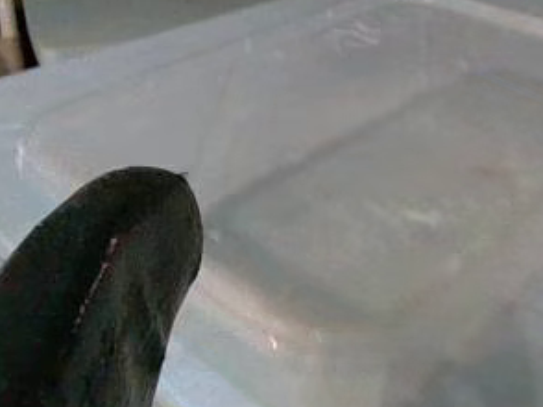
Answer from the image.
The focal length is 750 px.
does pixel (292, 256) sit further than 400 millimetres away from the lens Nope
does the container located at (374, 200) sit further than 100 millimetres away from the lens Yep
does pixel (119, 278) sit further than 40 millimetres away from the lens Yep
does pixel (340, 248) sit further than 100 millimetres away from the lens Yep
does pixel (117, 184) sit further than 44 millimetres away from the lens Yep
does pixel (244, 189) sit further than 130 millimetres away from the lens Yep
